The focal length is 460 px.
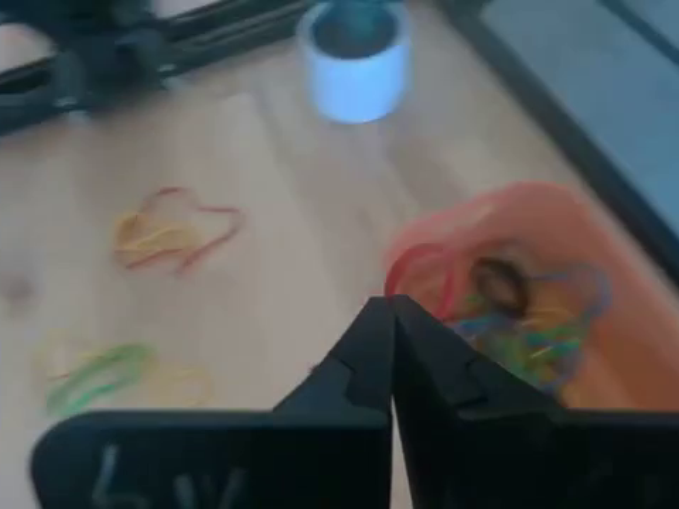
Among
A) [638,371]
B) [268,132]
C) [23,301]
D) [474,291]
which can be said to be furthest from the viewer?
[268,132]

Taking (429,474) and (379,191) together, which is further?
(379,191)

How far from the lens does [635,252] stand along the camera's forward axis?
0.37 metres

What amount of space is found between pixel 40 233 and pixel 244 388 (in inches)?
9.76

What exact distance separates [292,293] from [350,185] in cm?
11.6

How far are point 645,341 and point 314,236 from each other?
25.2 cm

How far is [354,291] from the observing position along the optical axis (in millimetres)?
373

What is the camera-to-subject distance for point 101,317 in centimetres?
37.6

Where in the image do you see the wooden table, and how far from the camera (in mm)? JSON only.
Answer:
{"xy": [255, 198], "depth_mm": 422}

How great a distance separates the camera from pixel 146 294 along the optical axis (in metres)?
0.38

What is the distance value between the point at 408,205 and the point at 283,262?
12.1cm

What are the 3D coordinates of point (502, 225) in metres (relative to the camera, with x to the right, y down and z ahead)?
(0.122, -0.022, 0.345)

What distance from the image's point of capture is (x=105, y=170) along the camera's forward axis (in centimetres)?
45.0

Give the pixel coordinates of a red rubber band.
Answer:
[419, 272]

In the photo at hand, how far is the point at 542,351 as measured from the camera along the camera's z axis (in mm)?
316

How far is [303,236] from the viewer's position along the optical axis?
40.0cm

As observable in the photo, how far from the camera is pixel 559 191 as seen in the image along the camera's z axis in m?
0.31

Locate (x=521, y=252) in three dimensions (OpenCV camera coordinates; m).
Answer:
(0.143, -0.002, 0.361)

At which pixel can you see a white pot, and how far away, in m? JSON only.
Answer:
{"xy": [355, 78], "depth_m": 0.403}

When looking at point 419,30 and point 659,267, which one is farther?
point 419,30

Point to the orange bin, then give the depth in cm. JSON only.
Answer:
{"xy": [624, 314], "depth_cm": 30.0}
